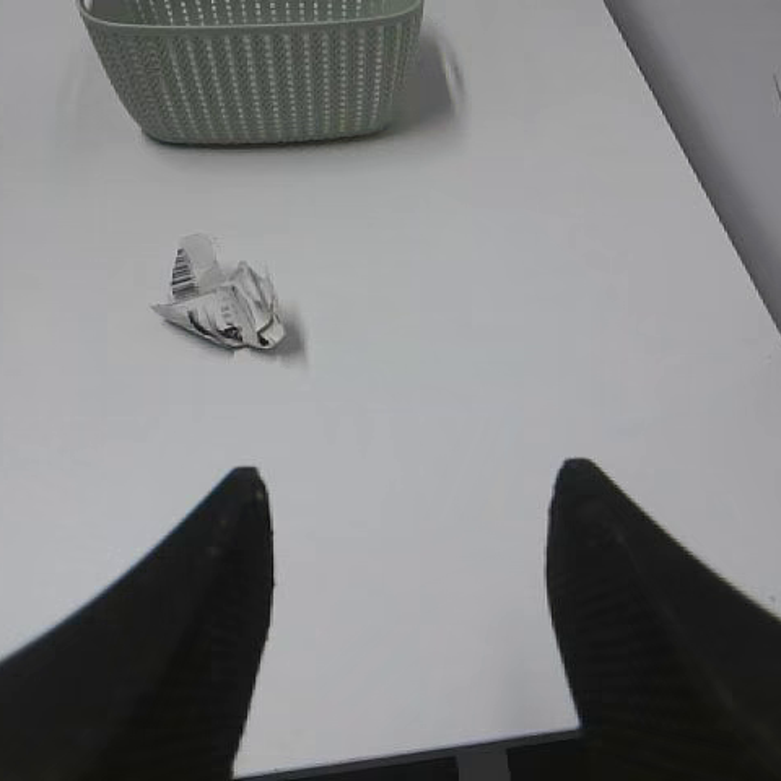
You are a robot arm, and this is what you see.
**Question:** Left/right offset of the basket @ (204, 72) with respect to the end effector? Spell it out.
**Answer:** Left one hundred seventeen millimetres

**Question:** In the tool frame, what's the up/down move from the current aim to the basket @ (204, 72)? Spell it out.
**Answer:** Up thirty-two millimetres

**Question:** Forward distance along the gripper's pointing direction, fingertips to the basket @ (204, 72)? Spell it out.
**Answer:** Four hundred eight millimetres

